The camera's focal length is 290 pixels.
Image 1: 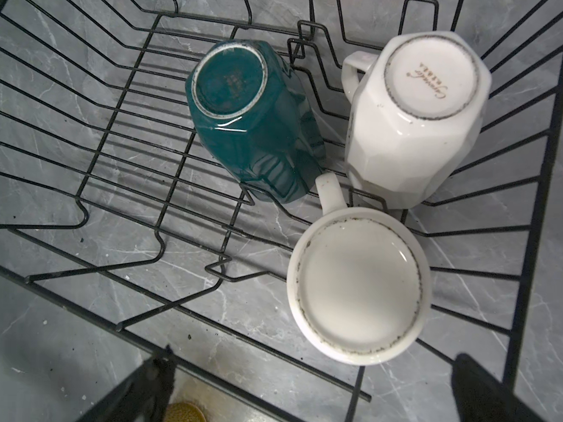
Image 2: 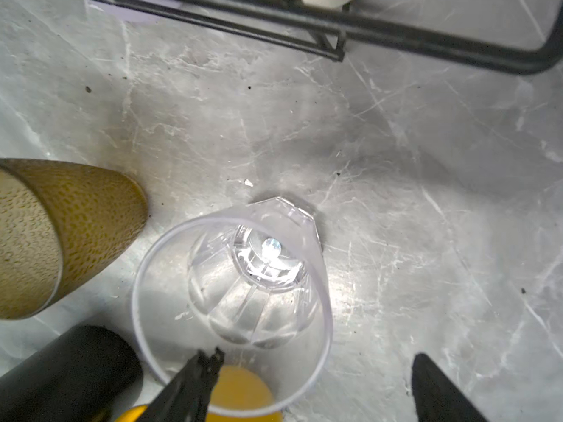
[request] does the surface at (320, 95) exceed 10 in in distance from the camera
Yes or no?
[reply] No
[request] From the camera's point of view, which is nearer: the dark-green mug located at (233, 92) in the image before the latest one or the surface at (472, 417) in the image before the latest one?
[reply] The surface at (472, 417) in the image before the latest one
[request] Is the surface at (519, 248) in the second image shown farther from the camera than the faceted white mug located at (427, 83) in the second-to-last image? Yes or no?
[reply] Yes
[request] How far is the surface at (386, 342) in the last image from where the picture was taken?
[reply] Around 8.0 in
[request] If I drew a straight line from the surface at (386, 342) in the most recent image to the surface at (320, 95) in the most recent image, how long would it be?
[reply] Around 6.6 in
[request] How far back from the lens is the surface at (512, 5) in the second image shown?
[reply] Around 5.8 in
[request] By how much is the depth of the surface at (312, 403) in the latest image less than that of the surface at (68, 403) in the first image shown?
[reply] 3.5 in
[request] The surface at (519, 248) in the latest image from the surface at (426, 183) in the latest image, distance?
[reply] Around 2.9 in
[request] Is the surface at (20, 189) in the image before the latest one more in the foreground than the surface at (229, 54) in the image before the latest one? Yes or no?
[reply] No
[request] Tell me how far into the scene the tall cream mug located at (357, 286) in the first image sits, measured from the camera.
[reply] Around 6.2 in
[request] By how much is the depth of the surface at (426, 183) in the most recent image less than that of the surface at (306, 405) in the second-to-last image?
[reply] 3.0 in
